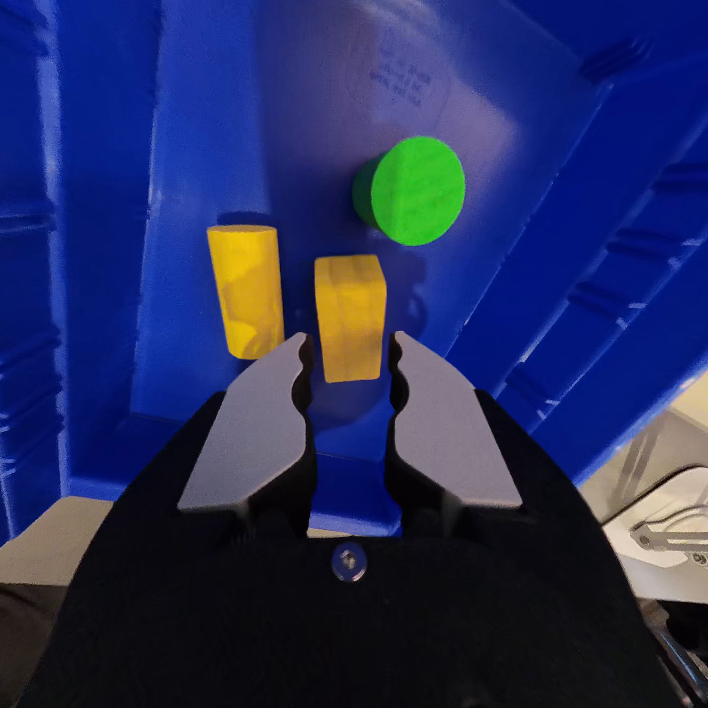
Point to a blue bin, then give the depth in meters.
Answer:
(96,229), 0.115 meters

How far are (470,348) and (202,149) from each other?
0.170m

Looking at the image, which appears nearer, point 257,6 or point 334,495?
point 257,6

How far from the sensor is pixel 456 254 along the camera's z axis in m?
0.167

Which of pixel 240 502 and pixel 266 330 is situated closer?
pixel 240 502

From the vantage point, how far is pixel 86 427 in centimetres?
15.4

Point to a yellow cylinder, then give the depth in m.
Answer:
(247, 289), 0.133 m

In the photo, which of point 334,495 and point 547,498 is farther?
point 334,495

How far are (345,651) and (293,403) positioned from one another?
0.196 feet

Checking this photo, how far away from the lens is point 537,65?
5.09 inches

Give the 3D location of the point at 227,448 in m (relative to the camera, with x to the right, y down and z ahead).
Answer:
(-0.032, 0.024, 0.075)

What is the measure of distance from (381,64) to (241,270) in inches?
4.08

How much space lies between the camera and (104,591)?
0.163ft

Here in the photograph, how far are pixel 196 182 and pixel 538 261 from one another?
0.170 metres

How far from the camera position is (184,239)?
149 millimetres

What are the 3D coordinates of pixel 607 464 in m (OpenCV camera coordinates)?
(0.288, 0.125, 0.337)

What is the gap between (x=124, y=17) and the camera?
96 mm

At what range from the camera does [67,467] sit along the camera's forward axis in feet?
0.491

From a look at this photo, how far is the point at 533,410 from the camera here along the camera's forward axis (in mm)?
135
